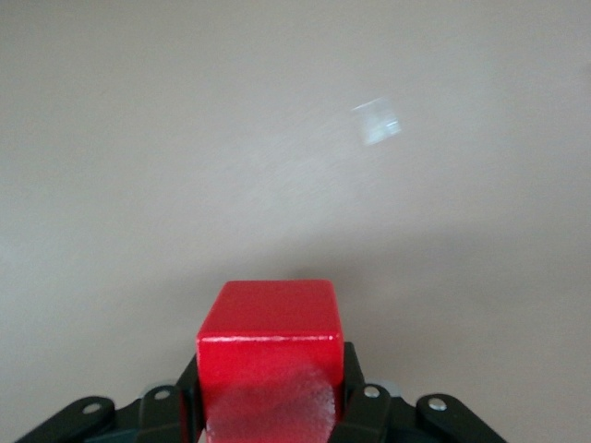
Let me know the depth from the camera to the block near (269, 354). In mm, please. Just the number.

122

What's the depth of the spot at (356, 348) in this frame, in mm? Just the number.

262

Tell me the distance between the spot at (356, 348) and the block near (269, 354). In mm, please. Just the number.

156

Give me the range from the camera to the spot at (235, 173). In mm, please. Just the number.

260

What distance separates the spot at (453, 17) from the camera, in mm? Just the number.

255

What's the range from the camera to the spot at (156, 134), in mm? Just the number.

260

